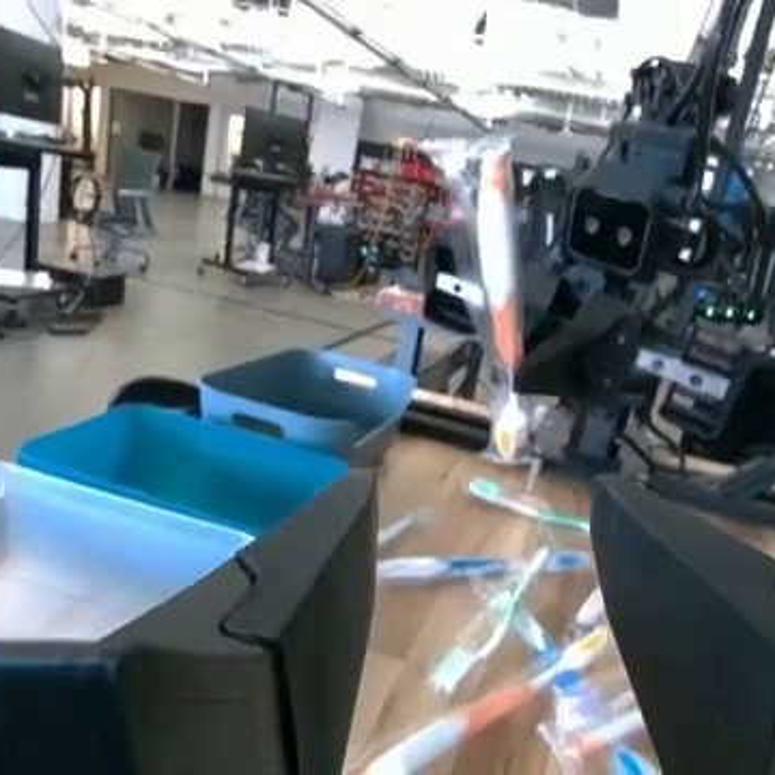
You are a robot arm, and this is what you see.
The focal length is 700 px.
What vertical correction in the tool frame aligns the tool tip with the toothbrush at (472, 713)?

Down by 22.9 centimetres.

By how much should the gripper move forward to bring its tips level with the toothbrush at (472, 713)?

19.1 centimetres.

